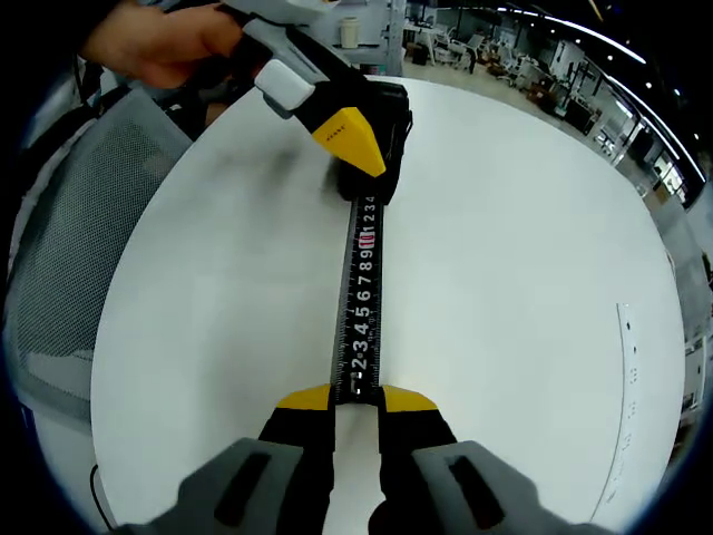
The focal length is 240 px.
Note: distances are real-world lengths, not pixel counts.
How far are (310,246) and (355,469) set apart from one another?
0.153m

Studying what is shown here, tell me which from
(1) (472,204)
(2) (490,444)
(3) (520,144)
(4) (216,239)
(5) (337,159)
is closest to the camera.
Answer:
(2) (490,444)

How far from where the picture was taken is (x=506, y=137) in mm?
260

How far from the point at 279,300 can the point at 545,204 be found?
288 mm

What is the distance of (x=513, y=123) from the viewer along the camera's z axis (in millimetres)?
293

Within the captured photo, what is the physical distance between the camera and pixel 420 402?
3.29 inches

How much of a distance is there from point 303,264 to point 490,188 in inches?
7.62

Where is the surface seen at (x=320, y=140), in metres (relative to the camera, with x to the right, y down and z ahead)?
(-0.024, -0.079, 0.122)

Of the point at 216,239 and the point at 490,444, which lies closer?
the point at 490,444

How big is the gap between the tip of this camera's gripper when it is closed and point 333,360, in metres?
0.024

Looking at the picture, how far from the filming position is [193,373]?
12.3 centimetres

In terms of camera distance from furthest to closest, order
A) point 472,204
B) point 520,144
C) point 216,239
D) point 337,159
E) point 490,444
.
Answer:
point 520,144, point 337,159, point 472,204, point 216,239, point 490,444

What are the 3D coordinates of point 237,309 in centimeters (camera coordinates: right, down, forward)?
(-8.5, 2.3, 14.5)

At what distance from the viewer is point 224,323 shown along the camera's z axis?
0.140 m

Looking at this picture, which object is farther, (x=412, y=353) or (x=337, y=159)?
(x=337, y=159)

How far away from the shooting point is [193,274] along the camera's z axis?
15.5 cm

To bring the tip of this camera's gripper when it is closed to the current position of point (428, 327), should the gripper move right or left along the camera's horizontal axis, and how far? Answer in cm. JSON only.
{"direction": "right", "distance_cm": 3.8}

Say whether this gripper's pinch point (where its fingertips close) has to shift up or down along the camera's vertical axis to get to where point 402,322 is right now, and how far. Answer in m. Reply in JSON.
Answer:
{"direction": "up", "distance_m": 0.032}

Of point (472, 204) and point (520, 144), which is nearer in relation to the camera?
point (472, 204)

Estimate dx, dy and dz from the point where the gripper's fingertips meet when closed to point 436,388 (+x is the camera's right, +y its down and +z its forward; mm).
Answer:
(41, 7, 1)

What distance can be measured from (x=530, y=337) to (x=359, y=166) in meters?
0.171

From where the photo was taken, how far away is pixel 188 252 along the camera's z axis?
164 millimetres

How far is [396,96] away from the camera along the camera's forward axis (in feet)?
0.402

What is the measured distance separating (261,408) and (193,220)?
17.7cm

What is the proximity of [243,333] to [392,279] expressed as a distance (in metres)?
0.107

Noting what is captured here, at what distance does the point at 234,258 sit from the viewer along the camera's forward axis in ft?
0.530

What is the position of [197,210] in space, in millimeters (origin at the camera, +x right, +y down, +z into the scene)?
(-161, -64, 184)
